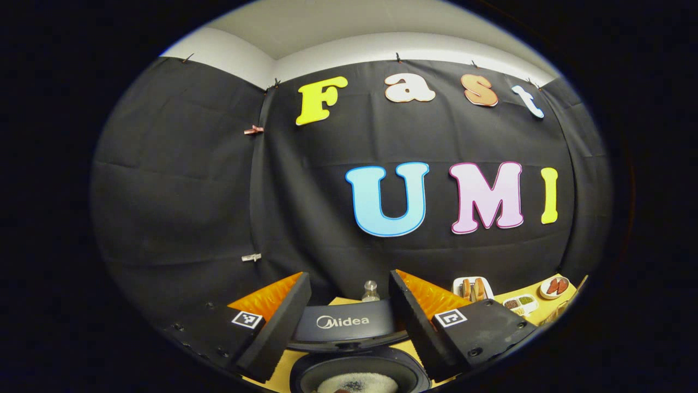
Distance of the spot at pixel x=270, y=237 from the lens? Round it. about 76 centimetres
How far back from the lens is the spot at pixel x=263, y=192? Round it. about 79 centimetres
the depth at the spot at pixel x=405, y=117? Round it. about 62 centimetres
How far from the spot at pixel x=270, y=237 is the spot at pixel x=263, y=192? Round it. about 25 centimetres
At what distance from the camera does the spot at pixel x=330, y=292 appear? Round it. about 67 centimetres
